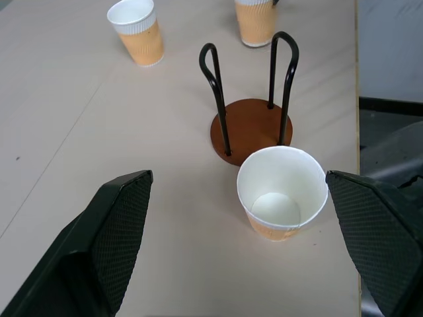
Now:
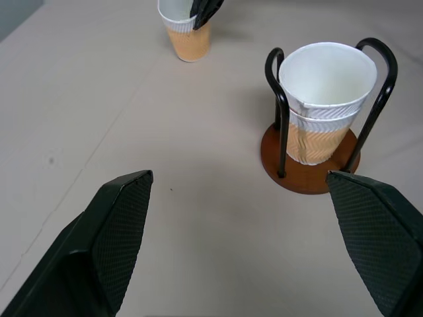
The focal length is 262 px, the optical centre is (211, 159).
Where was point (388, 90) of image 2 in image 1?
[292, 70]
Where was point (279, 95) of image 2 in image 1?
[212, 80]
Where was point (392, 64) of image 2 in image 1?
[295, 50]
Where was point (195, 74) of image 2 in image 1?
[150, 75]
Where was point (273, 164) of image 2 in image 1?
[221, 145]
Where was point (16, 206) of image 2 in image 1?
out of view
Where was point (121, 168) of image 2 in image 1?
[85, 163]
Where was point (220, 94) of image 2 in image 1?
[174, 91]
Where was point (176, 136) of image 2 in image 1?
[135, 130]
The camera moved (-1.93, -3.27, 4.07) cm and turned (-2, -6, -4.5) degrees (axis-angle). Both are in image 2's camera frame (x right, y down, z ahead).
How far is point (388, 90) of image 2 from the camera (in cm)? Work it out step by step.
In image 1: (292, 70)
Lens distortion: small
Corrected for the turn = (292, 70) rotated by (2, 6, 4.5) degrees = (332, 64)
Shift in x = 332 - 388 = -56 px
Pixels from centre = 332 - 211 = 121 px
Depth = (focal length × move right - pixels from centre × move ahead) / shift = (262 × (-1.93) - 121 × 4.07) / (-56) = (-505.66 - 492.47) / (-56) = -998.13 / (-56) = 17.8 cm
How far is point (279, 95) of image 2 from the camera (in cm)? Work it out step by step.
In image 1: (212, 80)
Lens distortion: small
Corrected for the turn = (212, 80) rotated by (2, 6, 4.5) degrees = (246, 71)
Shift in x = 246 - 279 = -33 px
Pixels from centre = 246 - 211 = 35 px
Depth = (focal length × move right - pixels from centre × move ahead) / shift = (262 × (-1.93) - 35 × 4.07) / (-33) = (-505.66 - 142.45) / (-33) = -648.11 / (-33) = 19.6 cm
